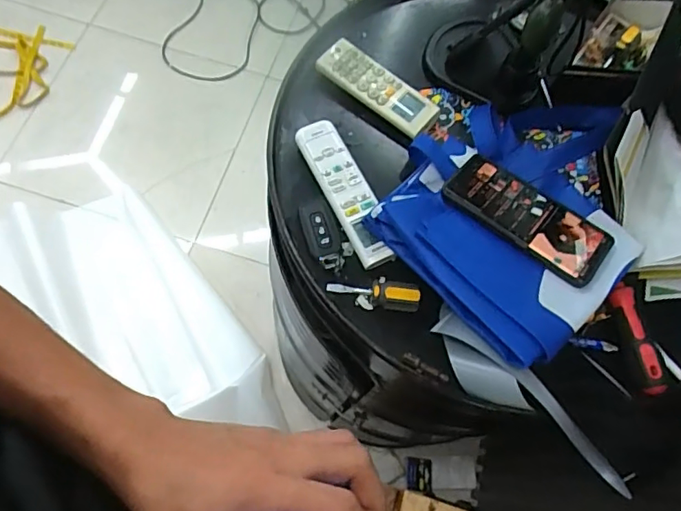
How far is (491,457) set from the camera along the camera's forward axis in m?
1.340

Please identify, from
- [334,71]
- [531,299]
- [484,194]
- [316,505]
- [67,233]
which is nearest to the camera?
[316,505]

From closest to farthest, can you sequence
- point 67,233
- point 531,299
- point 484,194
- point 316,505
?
point 316,505
point 531,299
point 484,194
point 67,233

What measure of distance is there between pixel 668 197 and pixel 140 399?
53.0 centimetres

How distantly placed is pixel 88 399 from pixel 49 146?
161.4 cm

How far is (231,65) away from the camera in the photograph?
177.1 cm

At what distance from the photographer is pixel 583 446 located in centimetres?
51.8

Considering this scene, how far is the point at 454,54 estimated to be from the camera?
65.0 centimetres

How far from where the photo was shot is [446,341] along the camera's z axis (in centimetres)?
53.6

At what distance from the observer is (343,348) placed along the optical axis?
0.642m

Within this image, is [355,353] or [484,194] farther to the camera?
[355,353]

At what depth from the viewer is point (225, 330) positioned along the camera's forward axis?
156.2 cm

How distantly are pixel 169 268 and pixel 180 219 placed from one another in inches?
6.06

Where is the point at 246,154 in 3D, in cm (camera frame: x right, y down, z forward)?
(-29.2, -31.3, 166.7)

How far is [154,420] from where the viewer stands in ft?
1.103

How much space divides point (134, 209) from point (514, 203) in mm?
1270

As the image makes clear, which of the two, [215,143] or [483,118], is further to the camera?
[215,143]

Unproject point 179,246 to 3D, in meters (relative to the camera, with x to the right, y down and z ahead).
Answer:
(-0.468, -0.026, 1.569)

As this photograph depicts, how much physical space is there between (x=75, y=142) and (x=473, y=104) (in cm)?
146.0

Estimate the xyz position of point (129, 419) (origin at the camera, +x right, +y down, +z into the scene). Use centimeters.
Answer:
(-12.8, 9.9, 32.9)

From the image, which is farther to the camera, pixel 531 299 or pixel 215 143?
pixel 215 143

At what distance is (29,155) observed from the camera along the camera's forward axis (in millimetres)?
1682

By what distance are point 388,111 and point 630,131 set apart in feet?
0.818
